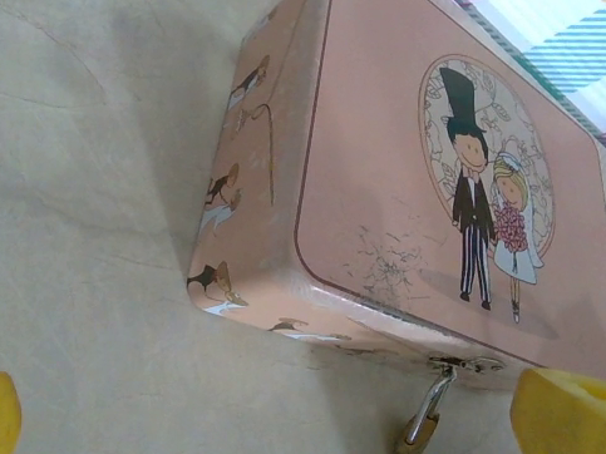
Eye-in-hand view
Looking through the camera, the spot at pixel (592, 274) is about 30.0 cm away.
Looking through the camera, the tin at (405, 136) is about 22.1 cm away.
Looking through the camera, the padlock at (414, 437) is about 26.6 cm away.
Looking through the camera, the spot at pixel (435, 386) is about 25.4 cm away.
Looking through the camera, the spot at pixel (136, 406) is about 20.3 cm away.
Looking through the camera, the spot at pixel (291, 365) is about 25.6 cm away.
